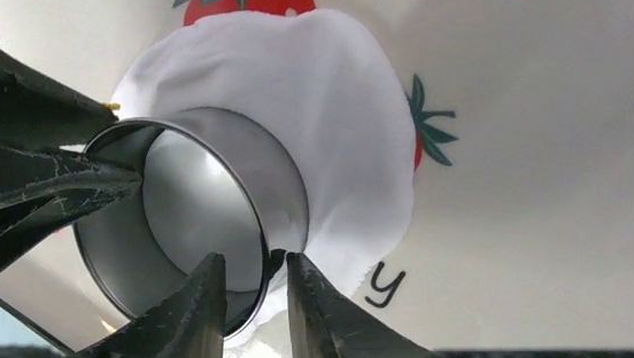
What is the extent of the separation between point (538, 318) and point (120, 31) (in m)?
0.156

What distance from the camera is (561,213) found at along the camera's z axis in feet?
0.425

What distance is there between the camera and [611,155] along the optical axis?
0.122 m

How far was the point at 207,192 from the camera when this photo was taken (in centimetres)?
16.6

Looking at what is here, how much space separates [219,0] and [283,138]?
0.045 meters

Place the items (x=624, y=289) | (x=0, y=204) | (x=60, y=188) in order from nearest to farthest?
(x=0, y=204), (x=60, y=188), (x=624, y=289)

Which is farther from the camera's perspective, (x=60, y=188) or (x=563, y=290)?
(x=563, y=290)

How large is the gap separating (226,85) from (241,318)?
0.072 metres

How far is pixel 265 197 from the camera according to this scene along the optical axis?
13.8cm

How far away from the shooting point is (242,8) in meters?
0.147

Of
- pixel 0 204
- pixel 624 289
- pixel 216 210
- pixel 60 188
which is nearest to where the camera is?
pixel 0 204

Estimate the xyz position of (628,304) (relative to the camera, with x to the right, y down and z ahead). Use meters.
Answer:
(0.076, 0.031, 0.129)

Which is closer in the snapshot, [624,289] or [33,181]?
[33,181]

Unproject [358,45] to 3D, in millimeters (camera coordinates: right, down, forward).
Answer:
(11, -36, 136)

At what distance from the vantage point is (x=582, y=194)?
127 millimetres

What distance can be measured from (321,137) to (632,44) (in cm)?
7.5

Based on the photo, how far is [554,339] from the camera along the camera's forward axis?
0.138 m

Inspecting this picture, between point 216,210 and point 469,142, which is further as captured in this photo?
point 216,210

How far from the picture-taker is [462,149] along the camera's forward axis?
5.28 inches

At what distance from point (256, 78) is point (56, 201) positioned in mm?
66

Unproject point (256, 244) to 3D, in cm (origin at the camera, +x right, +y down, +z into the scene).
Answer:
(-2.0, 2.2, 16.0)

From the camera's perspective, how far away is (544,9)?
0.120 m

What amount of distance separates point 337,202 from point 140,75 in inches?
3.06
